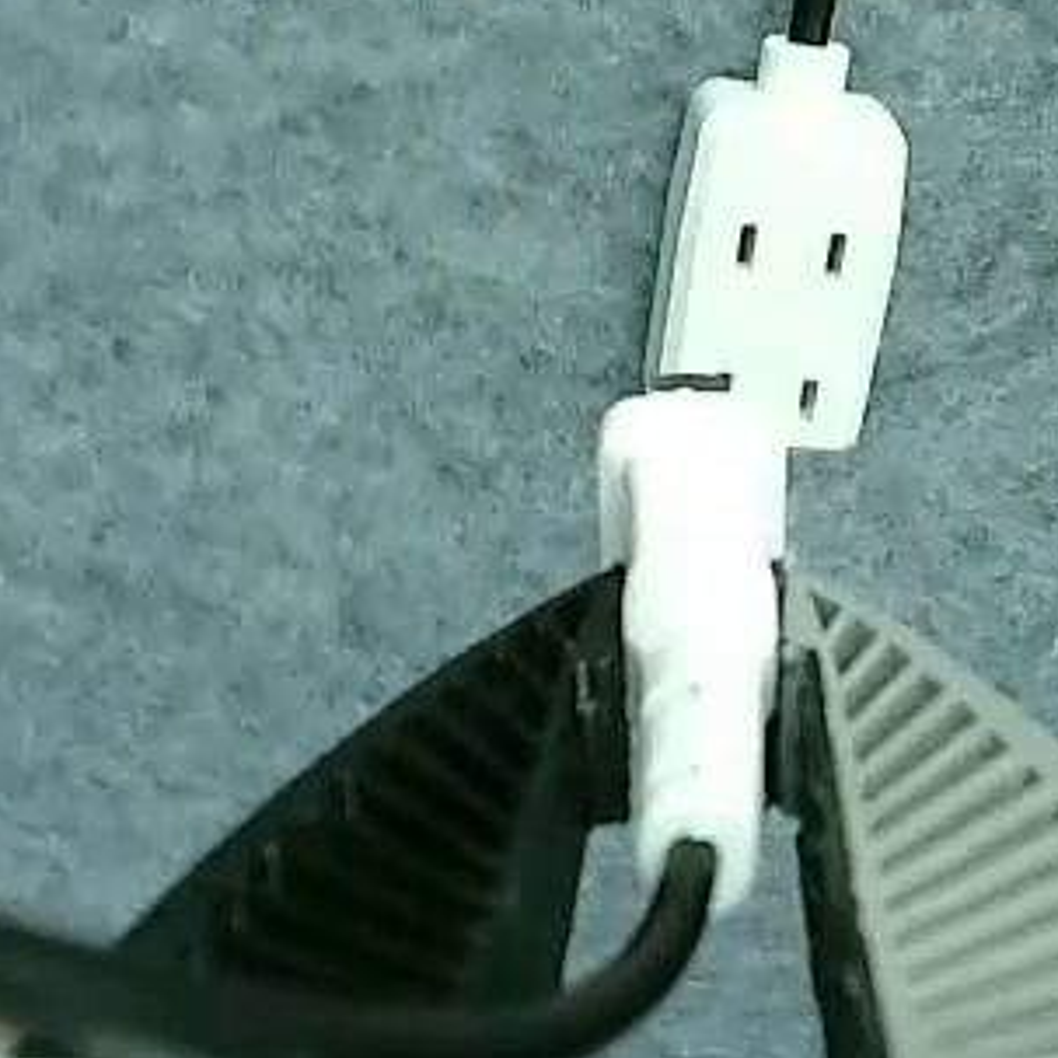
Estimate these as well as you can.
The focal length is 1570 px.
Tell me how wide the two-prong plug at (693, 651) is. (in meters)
0.012 m
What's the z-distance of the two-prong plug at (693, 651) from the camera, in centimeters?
11.7 cm
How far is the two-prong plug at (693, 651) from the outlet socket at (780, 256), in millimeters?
97 mm
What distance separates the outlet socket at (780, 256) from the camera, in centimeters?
20.7 cm
